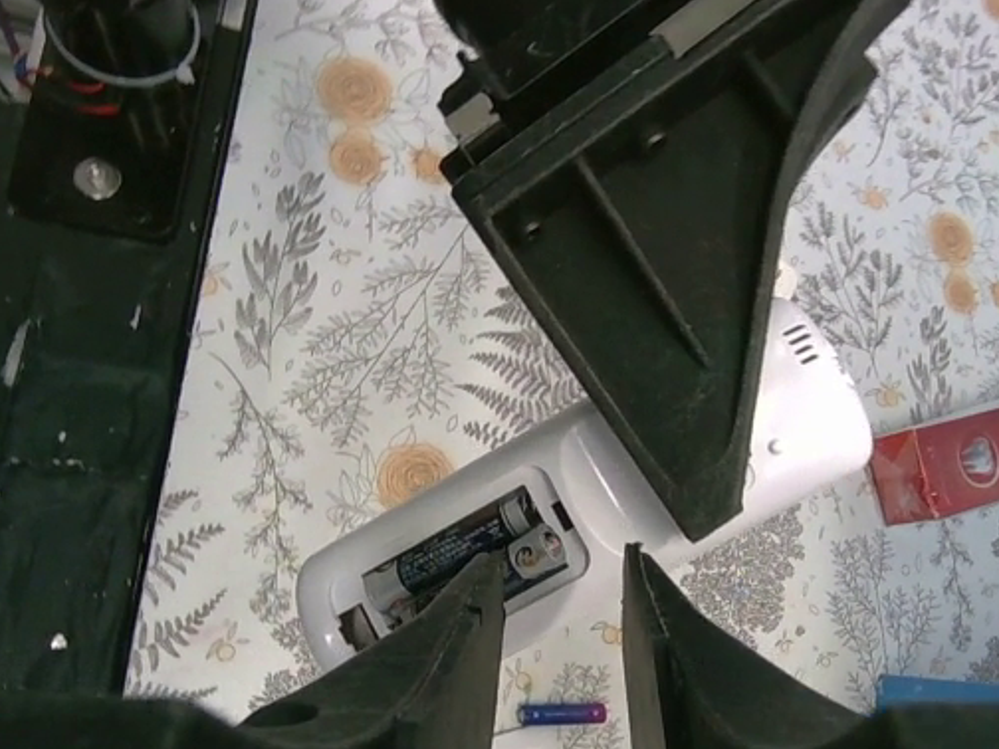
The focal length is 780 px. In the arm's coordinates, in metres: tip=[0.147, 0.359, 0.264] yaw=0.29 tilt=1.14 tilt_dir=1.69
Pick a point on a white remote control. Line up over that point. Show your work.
White remote control: pixel (807, 430)
Going straight down, the gripper lands at: (524, 580)
Gap right in the picture ≈ 0.053 m
Gap up in the picture ≈ 0.030 m
Picture right, in the arm's axes = (cos(yaw), sin(yaw)) = (cos(0.29), sin(0.29)) = (0.958, 0.286)
Picture up, in the arm's axes = (-sin(yaw), cos(yaw)) = (-0.286, 0.958)
Move = gap right × picture right + gap up × picture up = 0.053 × (0.958, 0.286) + 0.030 × (-0.286, 0.958) = (0.042, 0.044) m
New position = tip + move = (0.147, 0.359) + (0.042, 0.044) = (0.189, 0.403) m
Length of the move = √(0.042² + 0.044²) = 0.061 m
Lined up before moving (within 0.02 m)? 0.061 ≥ 0.02, so no
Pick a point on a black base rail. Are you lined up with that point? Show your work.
Black base rail: pixel (54, 282)
Going straight down, the gripper lands at: (524, 580)
Gap right in the picture ≈ -0.164 m
Gap up in the picture ≈ 0.148 m
Picture right, in the arm's axes = (cos(yaw), sin(yaw)) = (cos(0.29), sin(0.29)) = (0.958, 0.286)
Picture up, in the arm's axes = (-sin(yaw), cos(yaw)) = (-0.286, 0.958)
Move = gap right × picture right + gap up × picture up = -0.164 × (0.958, 0.286) + 0.148 × (-0.286, 0.958) = (-0.199, 0.095) m
New position = tip + move = (0.147, 0.359) + (-0.199, 0.095) = (-0.052, 0.454) m
Length of the move = √((-0.199)² + 0.095²) = 0.221 m
Lined up (within 0.02 m)? 0.221 ≥ 0.02, so no
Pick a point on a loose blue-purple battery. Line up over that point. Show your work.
Loose blue-purple battery: pixel (563, 716)
Going straight down, the gripper lands at: (524, 580)
Gap right in the picture ≈ 0.082 m
Gap up in the picture ≈ -0.046 m
Picture right, in the arm's axes = (cos(yaw), sin(yaw)) = (cos(0.29), sin(0.29)) = (0.958, 0.286)
Picture up, in the arm's axes = (-sin(yaw), cos(yaw)) = (-0.286, 0.958)
Move = gap right × picture right + gap up × picture up = 0.082 × (0.958, 0.286) + (-0.046) × (-0.286, 0.958) = (0.092, -0.021) m
New position = tip + move = (0.147, 0.359) + (0.092, -0.021) = (0.239, 0.338) m
Length of the move = √(0.092² + (-0.021)²) = 0.094 m
Lined up before moving (within 0.02 m)? 0.094 ≥ 0.02, so no
